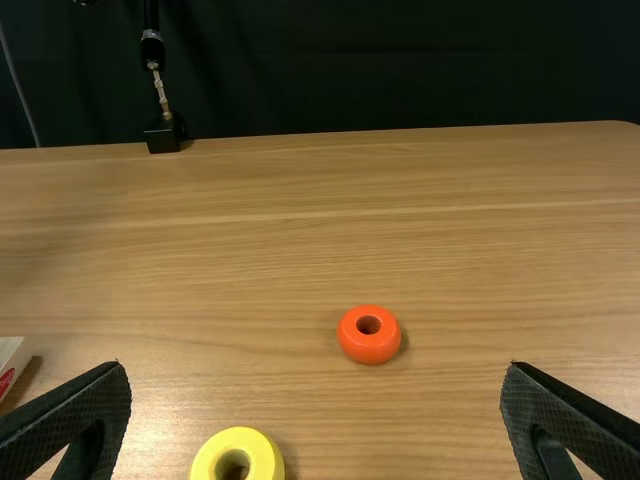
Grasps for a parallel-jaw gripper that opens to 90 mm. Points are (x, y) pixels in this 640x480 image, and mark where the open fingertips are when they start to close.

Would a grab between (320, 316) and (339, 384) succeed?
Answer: No

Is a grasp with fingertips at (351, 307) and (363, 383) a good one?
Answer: Yes

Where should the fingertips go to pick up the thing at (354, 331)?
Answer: [[323, 337], [414, 344]]

